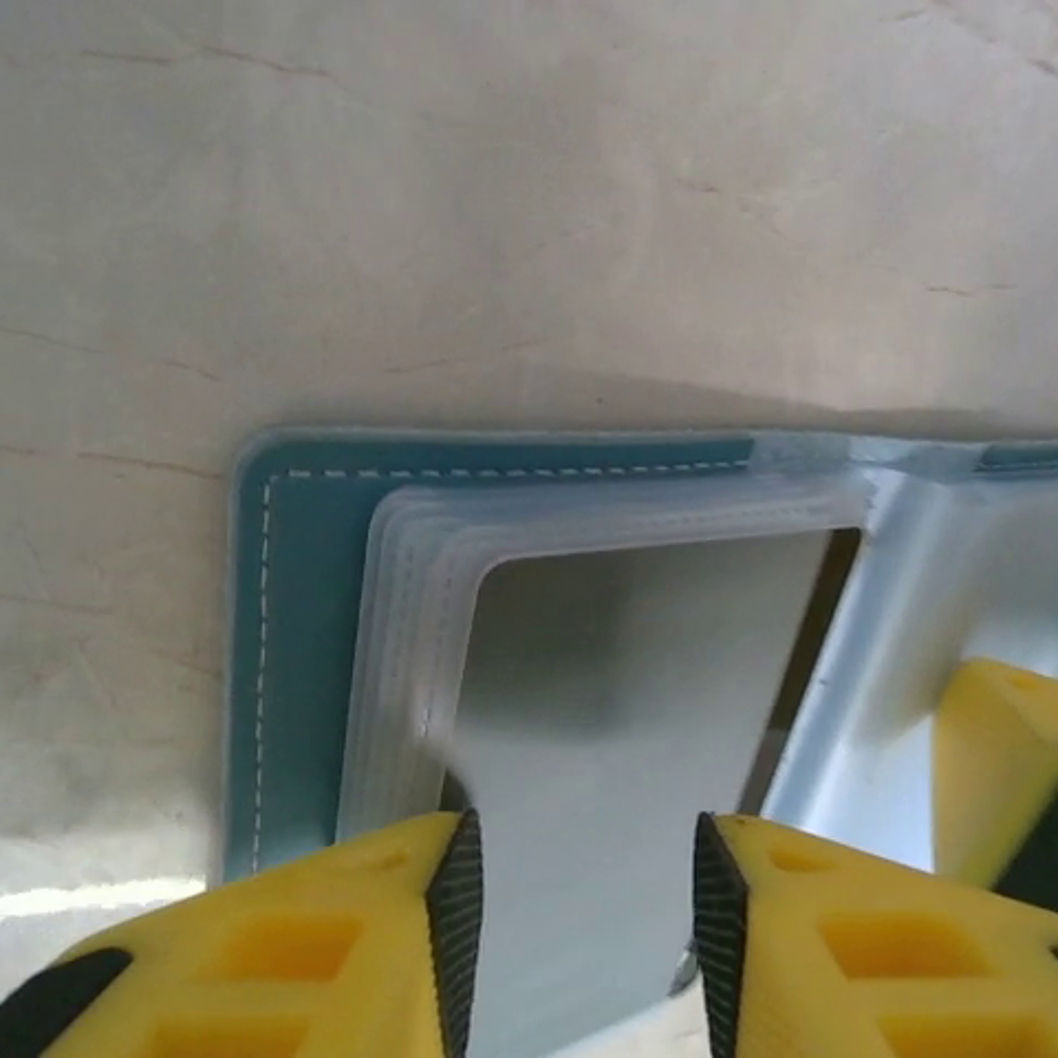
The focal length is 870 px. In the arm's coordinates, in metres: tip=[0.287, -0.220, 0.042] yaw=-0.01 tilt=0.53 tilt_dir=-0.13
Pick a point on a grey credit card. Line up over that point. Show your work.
Grey credit card: pixel (618, 728)
Spot straight below the gripper: (541, 792)
Error right in the picture ≈ 0.010 m
Error up in the picture ≈ 0.005 m
Picture right, in the arm's axes = (cos(yaw), sin(yaw)) = (cos(-0.01), sin(-0.01)) = (1.000, -0.010)
Picture up, in the arm's axes = (-sin(yaw), cos(yaw)) = (0.010, 1.000)
Move = error right · picture right + error up · picture up = 0.010 · (1.000, -0.010) + 0.005 · (0.010, 1.000) = (0.010, 0.005) m
New position = tip + move = (0.287, -0.220) + (0.010, 0.005) = (0.297, -0.215) m
Distance to move = √(0.010² + 0.005²) = 0.011 m
Lined up before the move (within 0.02 m)? 0.011 < 0.02, so yes
